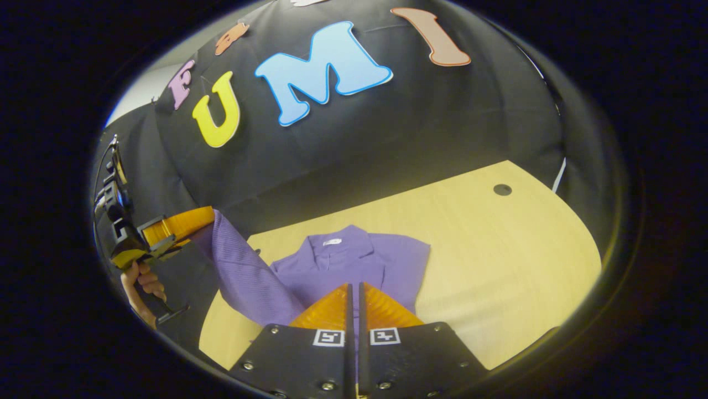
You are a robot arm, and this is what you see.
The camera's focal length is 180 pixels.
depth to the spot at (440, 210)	15.0 in.
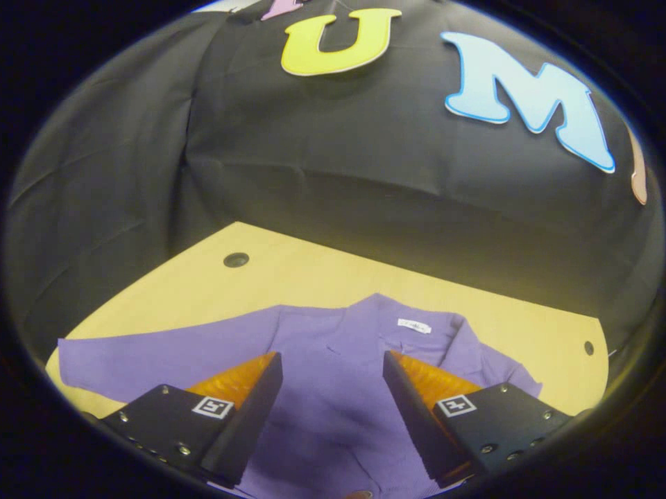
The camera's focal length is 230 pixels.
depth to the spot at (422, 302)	14.1 in.
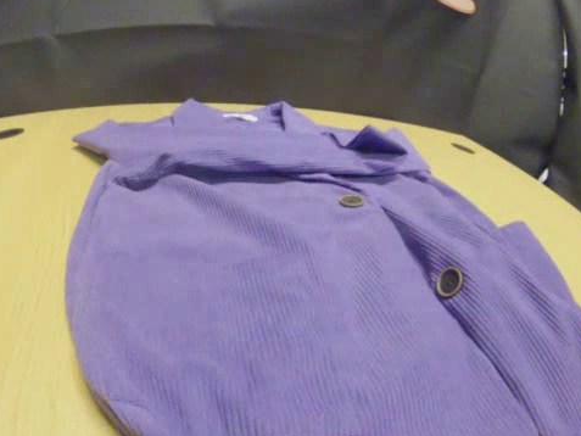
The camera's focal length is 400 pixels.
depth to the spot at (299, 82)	32.6 in.
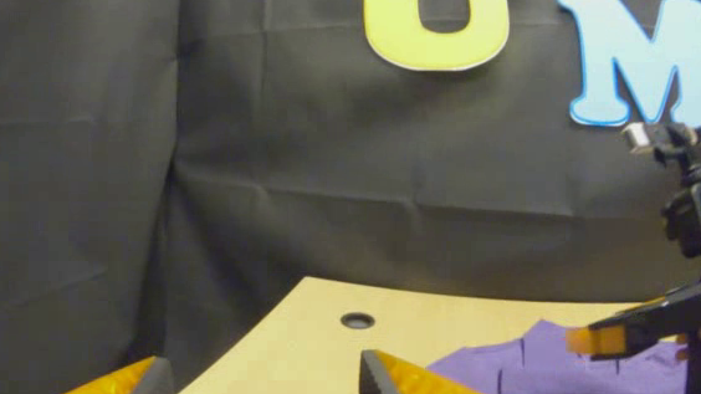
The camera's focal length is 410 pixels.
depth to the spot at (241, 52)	37.3 in.
